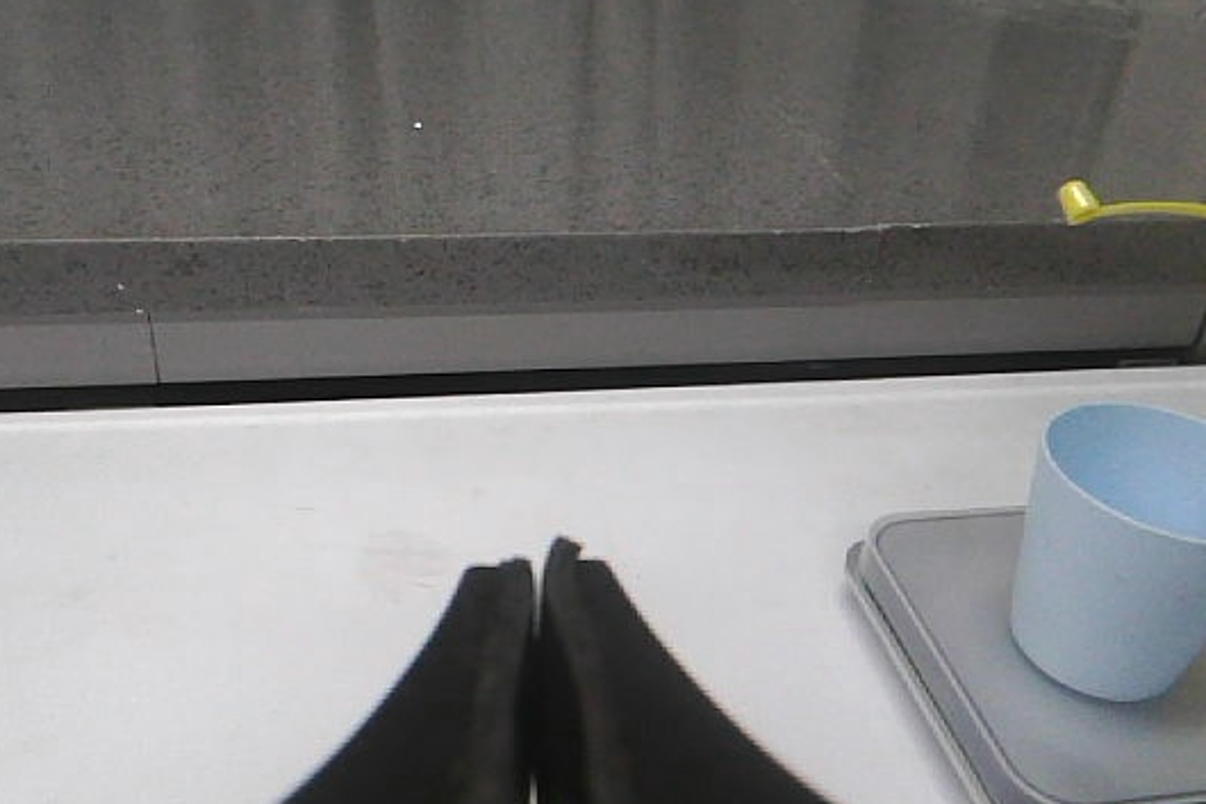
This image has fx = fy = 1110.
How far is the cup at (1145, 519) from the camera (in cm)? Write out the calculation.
Actual span ≈ 10.0 cm
Edges: (1117, 701), (1163, 411)
Span in the image = √((1163 - 1117)² + (701 - 411)²) = 294 px
Distance = focal length × actual span / span in the image = 1110 × 10.0 / 294 = 37.8 cm
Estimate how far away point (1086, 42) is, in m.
0.89
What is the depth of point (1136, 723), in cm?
38.1
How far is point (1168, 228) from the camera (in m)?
0.59
